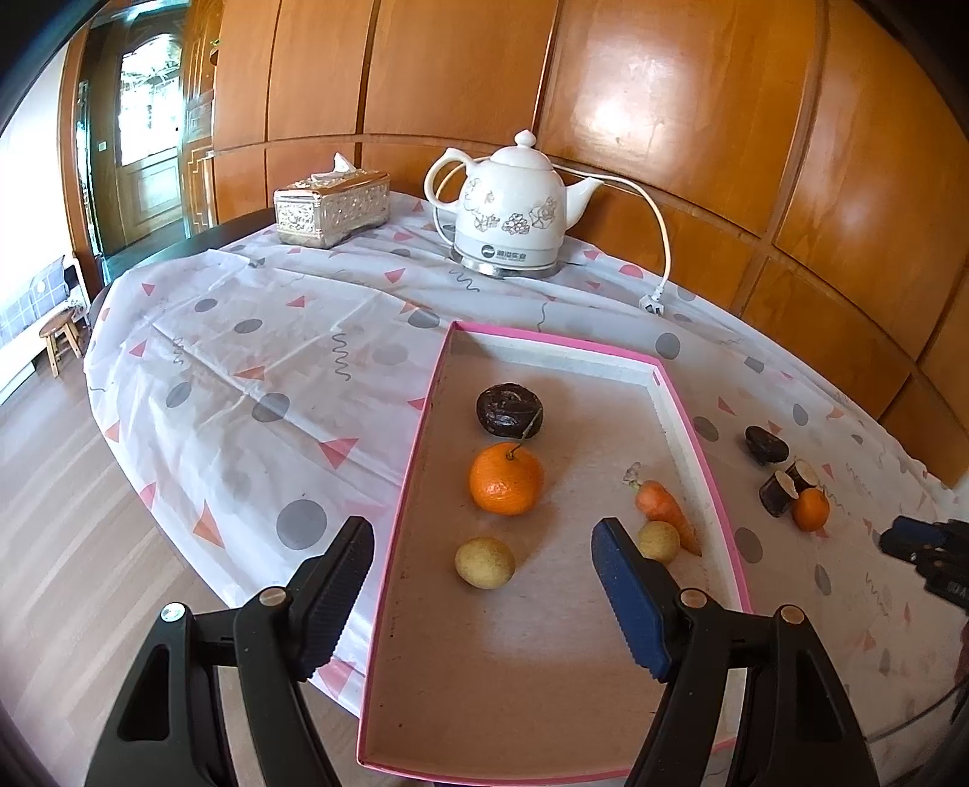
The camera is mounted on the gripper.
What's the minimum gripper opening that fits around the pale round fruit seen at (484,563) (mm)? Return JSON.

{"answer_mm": 27}

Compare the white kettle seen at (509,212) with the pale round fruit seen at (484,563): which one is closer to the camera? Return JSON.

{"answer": "pale round fruit"}

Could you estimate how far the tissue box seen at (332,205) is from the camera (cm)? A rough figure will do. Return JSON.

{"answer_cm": 45}

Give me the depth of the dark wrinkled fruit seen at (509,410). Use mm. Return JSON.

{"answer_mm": 236}

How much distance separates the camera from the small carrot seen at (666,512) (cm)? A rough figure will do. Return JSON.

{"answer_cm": 20}

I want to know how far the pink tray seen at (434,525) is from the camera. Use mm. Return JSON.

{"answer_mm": 197}

